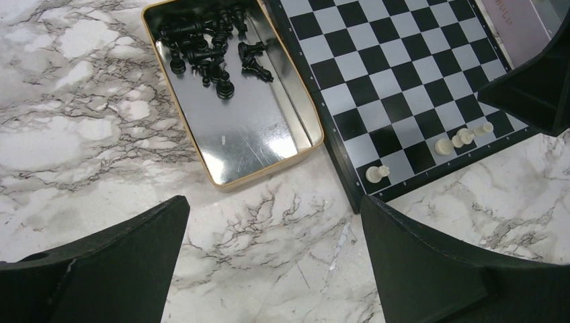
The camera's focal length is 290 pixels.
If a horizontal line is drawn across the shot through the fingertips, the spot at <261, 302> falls below it.
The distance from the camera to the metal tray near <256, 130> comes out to 32 cm.
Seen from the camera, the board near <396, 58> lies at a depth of 35 cm.
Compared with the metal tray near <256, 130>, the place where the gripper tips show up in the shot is lower.
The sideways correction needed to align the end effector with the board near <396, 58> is 14 cm to the right.
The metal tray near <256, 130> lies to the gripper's left.
